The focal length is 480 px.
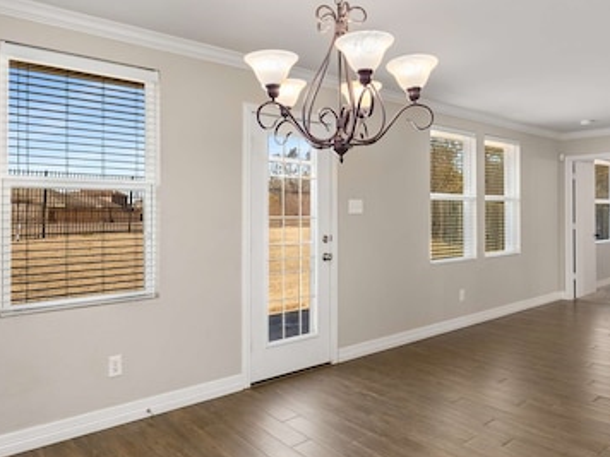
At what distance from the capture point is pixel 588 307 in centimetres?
646

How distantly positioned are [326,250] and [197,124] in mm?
1522

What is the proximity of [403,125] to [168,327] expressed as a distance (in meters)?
2.95

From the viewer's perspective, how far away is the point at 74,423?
2901mm

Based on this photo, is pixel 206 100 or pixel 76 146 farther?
pixel 206 100

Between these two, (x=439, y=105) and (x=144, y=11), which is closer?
(x=144, y=11)

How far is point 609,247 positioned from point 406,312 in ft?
19.0

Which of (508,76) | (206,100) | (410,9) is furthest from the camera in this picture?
(508,76)

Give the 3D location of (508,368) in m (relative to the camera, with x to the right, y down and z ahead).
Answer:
(1.69, 1.16, 4.03)

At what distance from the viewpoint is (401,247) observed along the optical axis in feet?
15.7

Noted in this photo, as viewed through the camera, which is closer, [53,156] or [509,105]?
[53,156]

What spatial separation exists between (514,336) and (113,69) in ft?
14.7

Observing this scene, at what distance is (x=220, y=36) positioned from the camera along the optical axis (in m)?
3.16

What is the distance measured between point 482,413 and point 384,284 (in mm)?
1641

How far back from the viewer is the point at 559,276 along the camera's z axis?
699 cm

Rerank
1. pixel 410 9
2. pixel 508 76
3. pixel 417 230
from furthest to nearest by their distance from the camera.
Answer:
pixel 417 230 > pixel 508 76 > pixel 410 9

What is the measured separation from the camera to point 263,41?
3.26m

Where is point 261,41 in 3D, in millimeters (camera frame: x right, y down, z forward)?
(-298, -1284, 3261)

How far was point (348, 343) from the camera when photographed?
171 inches

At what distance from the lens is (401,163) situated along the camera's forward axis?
15.7 feet

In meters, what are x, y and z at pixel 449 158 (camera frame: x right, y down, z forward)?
(1.65, -0.81, 5.45)

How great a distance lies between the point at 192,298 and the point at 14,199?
1.26 meters

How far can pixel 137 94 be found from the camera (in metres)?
3.12
